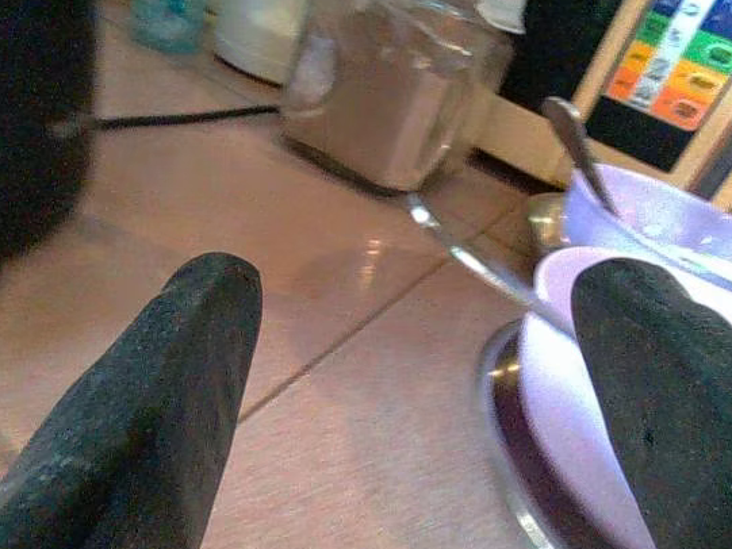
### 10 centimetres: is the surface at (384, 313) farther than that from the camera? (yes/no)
yes

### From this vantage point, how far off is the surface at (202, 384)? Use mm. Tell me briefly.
From where the picture was taken, the surface at (202, 384) is about 75 millimetres away.

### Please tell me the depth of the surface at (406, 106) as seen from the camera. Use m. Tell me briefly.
In this image, the depth of the surface at (406, 106) is roughly 0.314 metres.

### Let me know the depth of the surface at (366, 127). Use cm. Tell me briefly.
The surface at (366, 127) is at a depth of 33.0 centimetres.

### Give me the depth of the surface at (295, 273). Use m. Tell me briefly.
Measured from the camera, the surface at (295, 273) is 0.259 metres away.

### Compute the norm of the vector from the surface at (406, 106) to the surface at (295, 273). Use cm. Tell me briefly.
The straight-line distance between the surface at (406, 106) and the surface at (295, 273) is 12.6 centimetres.

